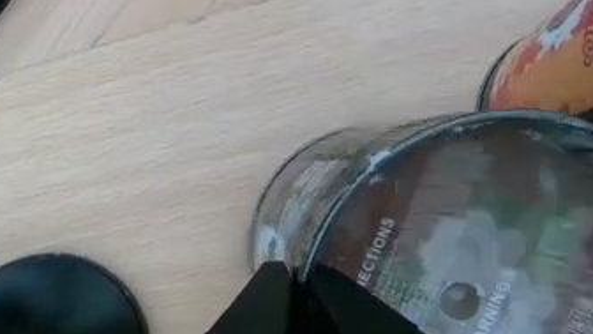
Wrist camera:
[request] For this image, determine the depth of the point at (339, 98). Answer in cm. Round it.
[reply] 27cm or so.
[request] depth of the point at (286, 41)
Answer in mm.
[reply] 269mm or so.
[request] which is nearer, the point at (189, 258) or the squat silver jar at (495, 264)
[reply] The squat silver jar at (495, 264), by the look of it.
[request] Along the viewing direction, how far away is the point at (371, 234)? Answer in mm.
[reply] 128mm from the camera.
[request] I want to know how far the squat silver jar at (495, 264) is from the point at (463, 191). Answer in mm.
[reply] Roughly 18mm in a straight line.
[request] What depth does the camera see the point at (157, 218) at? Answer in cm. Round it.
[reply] Estimated at 25cm.
